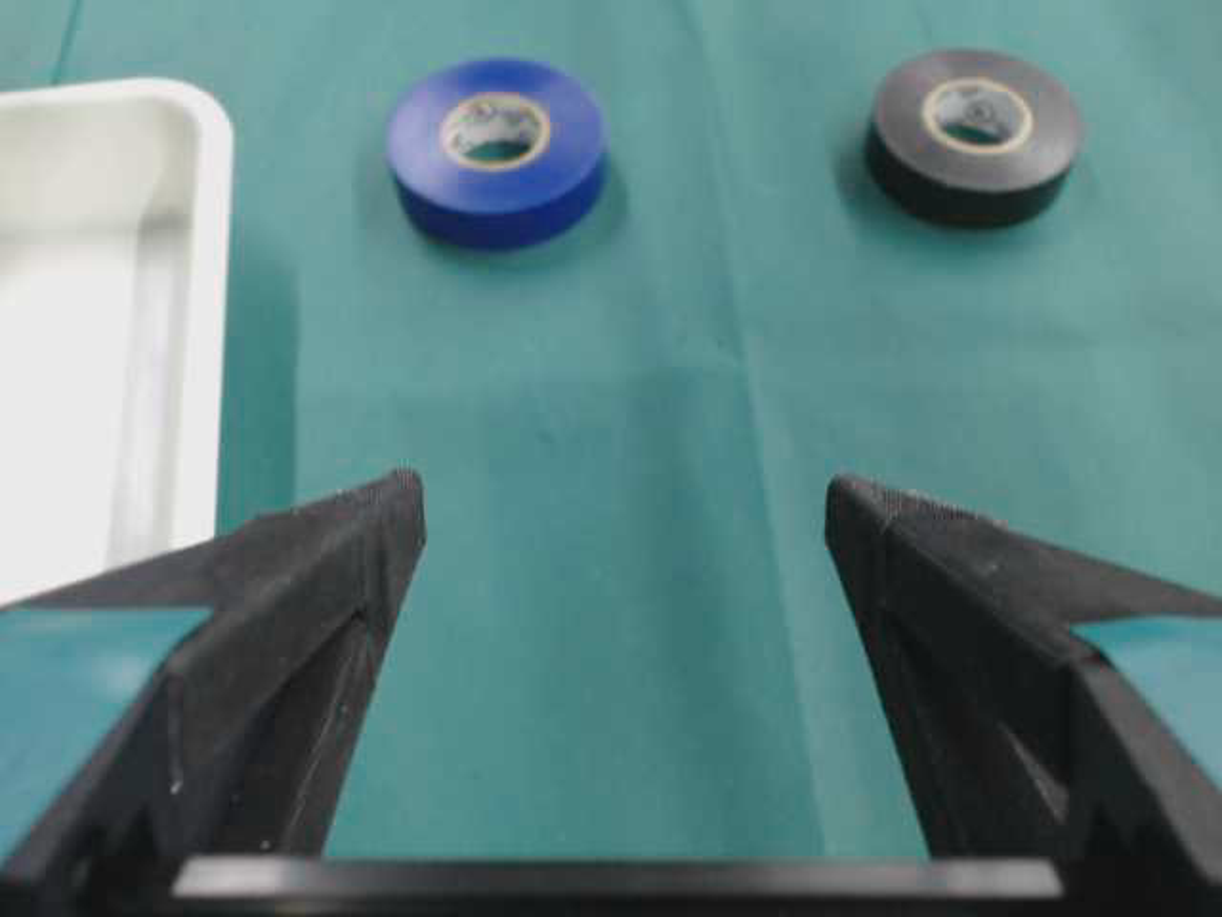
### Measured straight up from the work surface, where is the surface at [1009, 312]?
0.000 m

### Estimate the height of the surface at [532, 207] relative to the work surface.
0.017 m

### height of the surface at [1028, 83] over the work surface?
0.019 m

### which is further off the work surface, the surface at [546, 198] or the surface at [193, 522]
the surface at [193, 522]

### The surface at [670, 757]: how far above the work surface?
0.000 m

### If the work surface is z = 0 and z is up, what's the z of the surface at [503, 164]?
0.018 m

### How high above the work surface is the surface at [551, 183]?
0.018 m

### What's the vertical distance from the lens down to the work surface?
0.305 m

